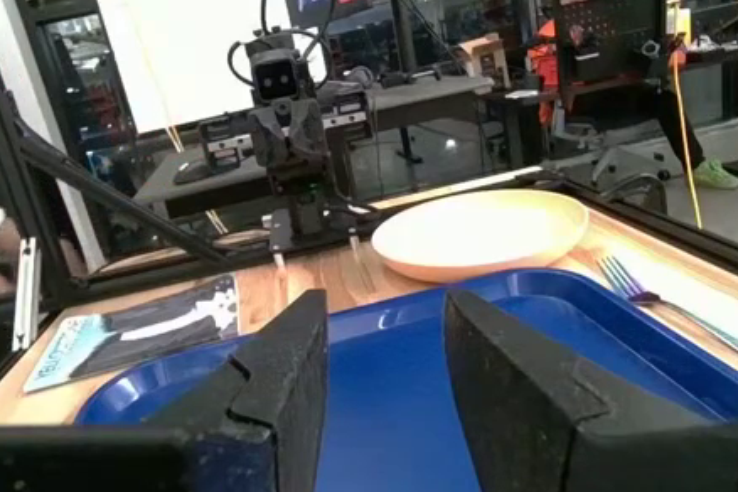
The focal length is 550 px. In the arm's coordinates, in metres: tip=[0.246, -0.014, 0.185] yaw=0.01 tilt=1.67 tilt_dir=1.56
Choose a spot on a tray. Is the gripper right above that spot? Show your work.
Tray: pixel (395, 465)
Going straight down, the gripper lands: below the picture
Gap right in the picture ≈ -0.014 m
Gap up in the picture ≈ 0.194 m
Picture right, in the arm's axes = (cos(yaw), sin(yaw)) = (cos(0.01), sin(0.01)) = (1.000, 0.010)
Picture up, in the arm's axes = (-sin(yaw), cos(yaw)) = (-0.010, 1.000)
Move = gap right * picture right + gap up * picture up = -0.014 * (1.000, 0.010) + 0.194 * (-0.010, 1.000) = (-0.016, 0.194) m
Target = tip + move = (0.246, -0.014) + (-0.016, 0.194) = (0.230, 0.180) m
Distance to move = sqrt((-0.016)^2 + 0.194^2) = 0.195 m
Lined up (within 0.02 m)? 0.195 >= 0.02, so no
